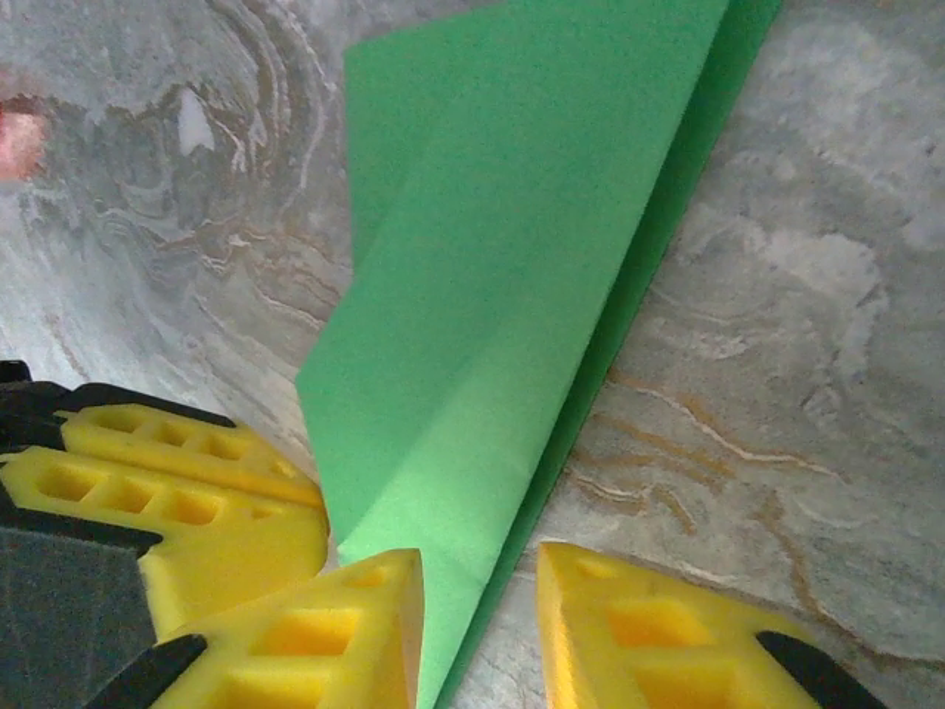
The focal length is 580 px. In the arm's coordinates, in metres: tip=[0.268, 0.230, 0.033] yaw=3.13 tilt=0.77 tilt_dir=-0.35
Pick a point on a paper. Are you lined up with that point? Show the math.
Paper: pixel (526, 163)
Where the gripper would land if it went straight down: (546, 531)
Error right in the picture ≈ 0.000 m
Error up in the picture ≈ 0.065 m
Picture right, in the arm's axes = (cos(yaw), sin(yaw)) = (cos(3.13), sin(3.13)) = (-1.000, 0.012)
Picture up, in the arm's axes = (-sin(yaw), cos(yaw)) = (-0.012, -1.000)
Move = error right · picture right + error up · picture up = 0.000 · (-1.000, 0.012) + 0.065 · (-0.012, -1.000) = (-0.001, -0.065) m
Target = tip + move = (0.268, 0.230) + (-0.001, -0.065) = (0.267, 0.165) m
Length of the move = √((-0.001)² + (-0.065)²) = 0.065 m
Lined up (within 0.02 m)? 0.065 ≥ 0.02, so no
